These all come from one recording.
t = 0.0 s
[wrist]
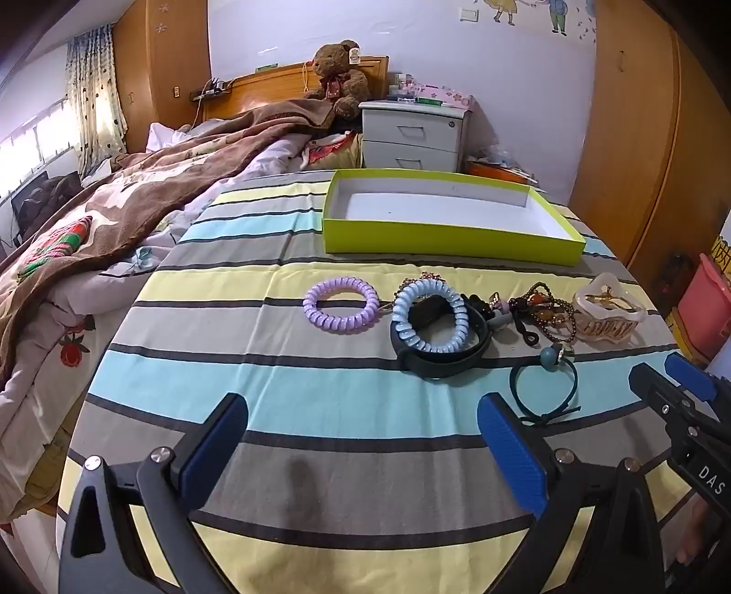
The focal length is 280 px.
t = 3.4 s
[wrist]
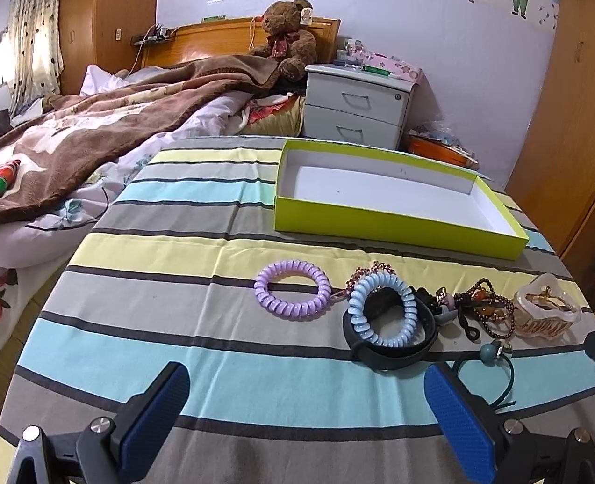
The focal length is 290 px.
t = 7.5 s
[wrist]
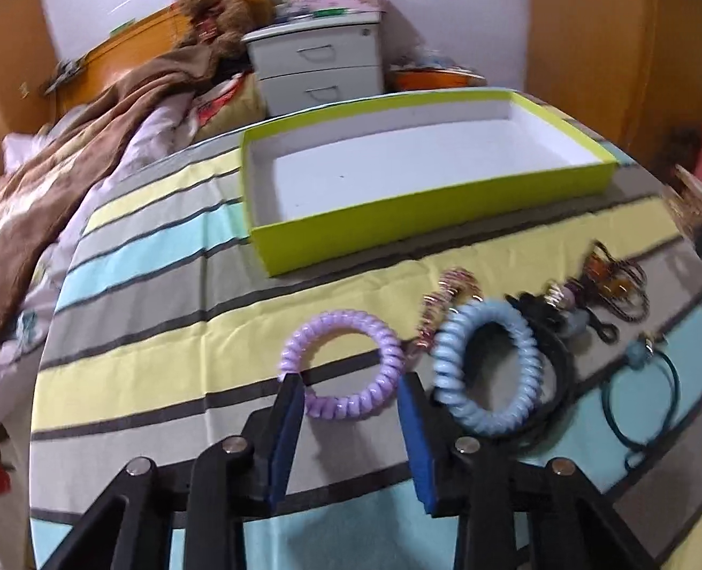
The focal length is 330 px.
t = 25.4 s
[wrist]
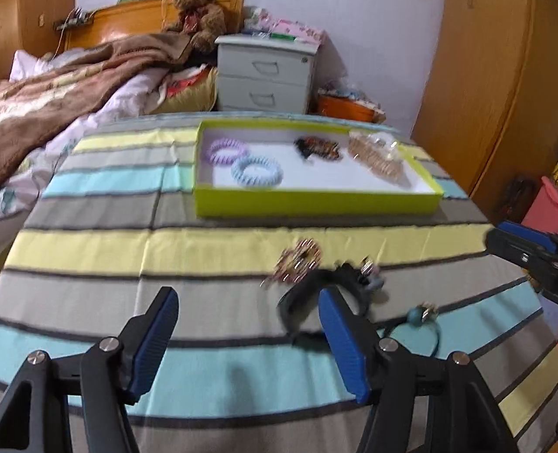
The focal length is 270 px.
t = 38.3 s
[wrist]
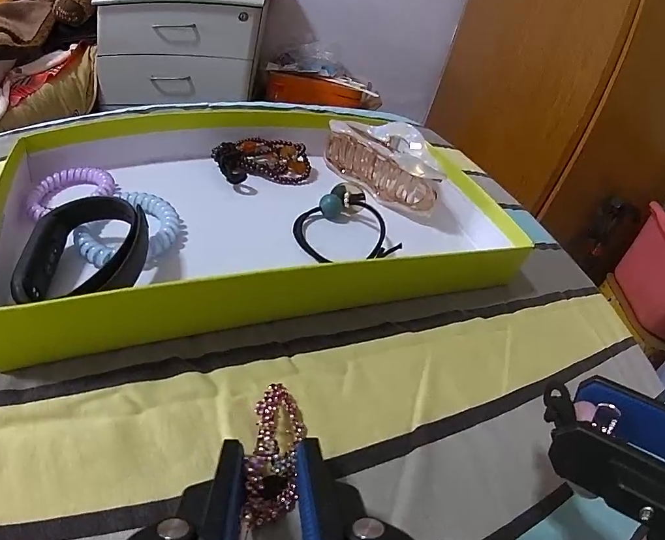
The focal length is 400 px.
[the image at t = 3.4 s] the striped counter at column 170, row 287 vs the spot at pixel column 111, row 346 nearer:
the spot at pixel column 111, row 346
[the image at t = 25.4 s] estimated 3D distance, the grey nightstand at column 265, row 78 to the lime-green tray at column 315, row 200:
0.918 m
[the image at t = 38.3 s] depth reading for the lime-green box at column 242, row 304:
0.145 m
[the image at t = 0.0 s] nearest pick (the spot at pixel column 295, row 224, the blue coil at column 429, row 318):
the blue coil at column 429, row 318
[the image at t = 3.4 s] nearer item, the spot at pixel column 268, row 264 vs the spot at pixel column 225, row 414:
the spot at pixel column 225, row 414
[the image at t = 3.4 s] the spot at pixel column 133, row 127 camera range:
0.691 m
